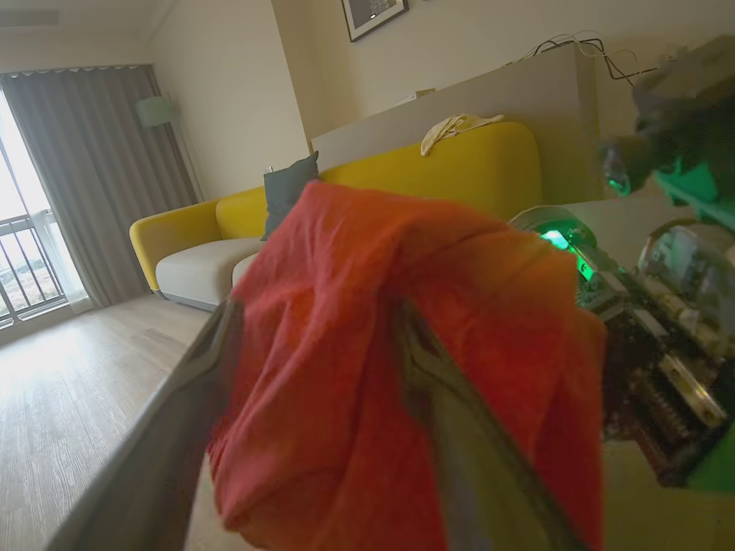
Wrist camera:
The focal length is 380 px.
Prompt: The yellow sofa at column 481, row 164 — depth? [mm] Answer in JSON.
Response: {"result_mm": 1402}

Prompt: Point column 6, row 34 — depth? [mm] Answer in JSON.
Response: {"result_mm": 2285}

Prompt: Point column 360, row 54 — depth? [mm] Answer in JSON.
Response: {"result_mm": 2173}

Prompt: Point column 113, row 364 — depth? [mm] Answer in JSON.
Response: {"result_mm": 1734}

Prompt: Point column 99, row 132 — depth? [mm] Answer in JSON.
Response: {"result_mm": 2879}

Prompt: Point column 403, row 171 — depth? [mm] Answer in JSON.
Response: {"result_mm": 1624}

